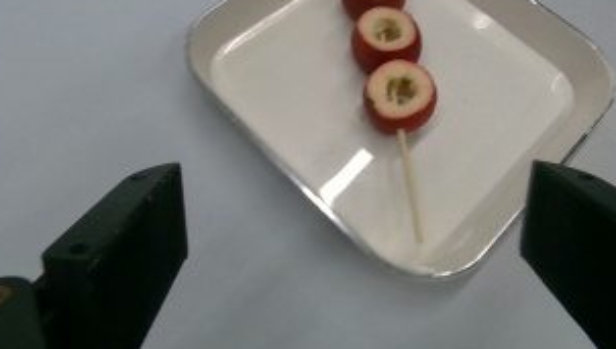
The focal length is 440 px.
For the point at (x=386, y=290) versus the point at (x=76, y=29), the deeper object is the point at (x=76, y=29).
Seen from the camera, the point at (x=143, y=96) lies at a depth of 19.2 cm.
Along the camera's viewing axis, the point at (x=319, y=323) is 16.0 cm out.
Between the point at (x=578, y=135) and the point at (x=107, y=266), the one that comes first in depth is the point at (x=107, y=266).
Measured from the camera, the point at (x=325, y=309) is 16.2 cm away.
